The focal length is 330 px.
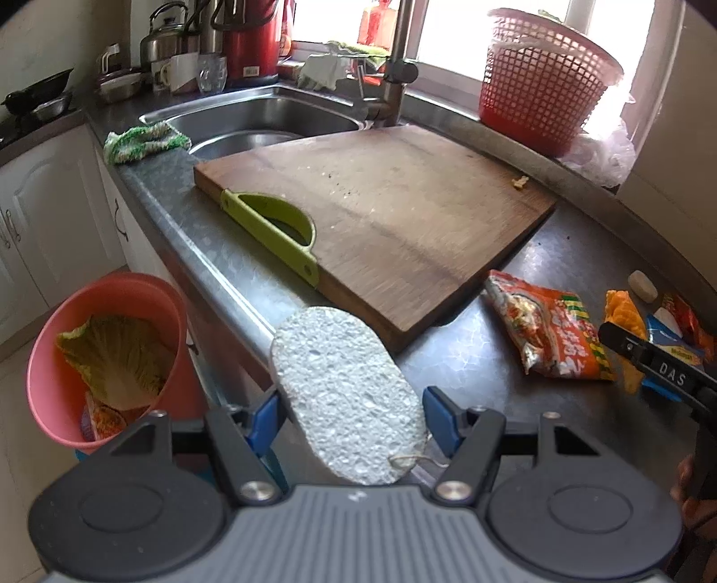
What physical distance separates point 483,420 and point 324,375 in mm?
66

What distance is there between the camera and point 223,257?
0.230m

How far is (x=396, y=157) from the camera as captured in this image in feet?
1.191

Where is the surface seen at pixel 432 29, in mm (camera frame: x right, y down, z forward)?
(171, -645, 543)

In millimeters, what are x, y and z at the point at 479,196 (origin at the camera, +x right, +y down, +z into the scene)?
(132, -126, 329)

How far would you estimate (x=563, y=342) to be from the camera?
20.6cm

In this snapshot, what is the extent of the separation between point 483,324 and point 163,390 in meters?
0.261

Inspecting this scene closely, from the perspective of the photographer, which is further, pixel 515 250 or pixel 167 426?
pixel 515 250

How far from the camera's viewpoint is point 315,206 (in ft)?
0.829

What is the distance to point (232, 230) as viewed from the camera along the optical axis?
25.3 cm

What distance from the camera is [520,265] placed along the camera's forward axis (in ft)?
0.926

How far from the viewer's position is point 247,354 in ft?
0.616

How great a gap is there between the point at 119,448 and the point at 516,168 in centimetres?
57.7

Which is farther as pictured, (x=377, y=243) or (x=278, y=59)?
(x=278, y=59)

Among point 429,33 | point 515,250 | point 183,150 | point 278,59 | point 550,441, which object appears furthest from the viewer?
point 278,59

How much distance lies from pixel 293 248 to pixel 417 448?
0.149 m

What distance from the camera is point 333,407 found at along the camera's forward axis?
12.3 centimetres

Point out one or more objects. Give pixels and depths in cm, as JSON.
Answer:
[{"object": "white oval sponge", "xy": [345, 390], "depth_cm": 12.9}, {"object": "orange noodle wrapper", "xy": [549, 332], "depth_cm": 20.7}, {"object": "wooden cutting board", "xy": [381, 215], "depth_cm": 26.1}, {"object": "pink bin", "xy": [108, 354], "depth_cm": 32.2}, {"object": "sink", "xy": [269, 121], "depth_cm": 65.6}, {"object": "green cloth", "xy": [144, 141], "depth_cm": 33.1}]
